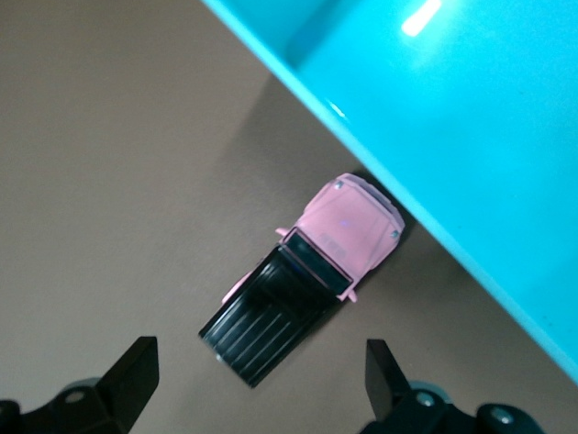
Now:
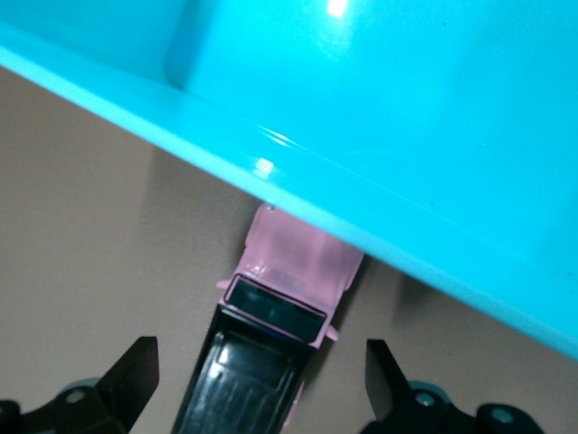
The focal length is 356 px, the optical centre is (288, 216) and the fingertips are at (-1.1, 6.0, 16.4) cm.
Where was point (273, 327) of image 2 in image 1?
[313, 274]
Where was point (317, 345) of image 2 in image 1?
[342, 299]
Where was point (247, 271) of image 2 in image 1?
[303, 227]
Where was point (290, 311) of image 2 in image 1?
[327, 269]
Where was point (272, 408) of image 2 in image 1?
[290, 334]
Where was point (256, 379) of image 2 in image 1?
[287, 307]
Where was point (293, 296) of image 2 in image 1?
[332, 258]
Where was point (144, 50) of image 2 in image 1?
[279, 29]
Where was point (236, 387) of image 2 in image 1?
[269, 308]
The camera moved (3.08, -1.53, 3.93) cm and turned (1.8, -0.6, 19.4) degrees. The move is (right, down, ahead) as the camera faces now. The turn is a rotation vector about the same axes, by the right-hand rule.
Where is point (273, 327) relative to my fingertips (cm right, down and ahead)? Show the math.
In image 1: (313, 274)
Lens distortion: small
With the camera's turn undone = (313, 274) rotated by (-1.8, 0.6, -19.4) degrees = (337, 273)
Shift in x = 337 - 273 = 64 px
Pixels from centre = 337 - 288 = 49 px
Depth = (focal length * move right - pixels from centre * move ahead) / shift = (356 * 3.08 - 49 * 3.93) / 64 = (1096.48 - 192.57) / 64 = 903.91 / 64 = 14.1 cm
Right of the camera = (x - centre x) * depth / focal length = (273 - 288) * 14.1 / 356 = -0.6 cm
Down from the camera = (y - centre y) * depth / focal length = (327 - 216) * 14.1 / 356 = 4.4 cm
Offset = (right, down, depth) - fingertips = (-0.6, 4.4, 14.1) - (-1.1, 6.0, 16.4) = (0.5, -1.6, -2.3) cm
Between the fingers? maybe
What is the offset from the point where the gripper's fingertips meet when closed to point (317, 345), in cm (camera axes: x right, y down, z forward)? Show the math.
In image 1: (342, 299)
Lens distortion: small
With the camera's turn undone = (342, 299) rotated by (-1.8, 0.6, -19.4) degrees = (373, 287)
Shift in y = 287 - 345 = -58 px
Pixels from centre = 287 - 216 = 71 px
Depth = (focal length * move down - pixels from centre * move ahead) / shift = (356 * (-1.53) - 71 * 3.93) / (-58) = (-544.68 - 279.03) / (-58) = -823.71 / (-58) = 14.2 cm
Right of the camera = (x - centre x) * depth / focal length = (317 - 288) * 14.2 / 356 = 1.2 cm
Down from the camera = (y - centre y) * depth / focal length = (345 - 216) * 14.2 / 356 = 5.1 cm
Offset = (right, down, depth) - fingertips = (1.2, 5.1, 14.2) - (-1.1, 6.0, 16.4) = (2.3, -0.9, -2.2) cm
Between the fingers? maybe
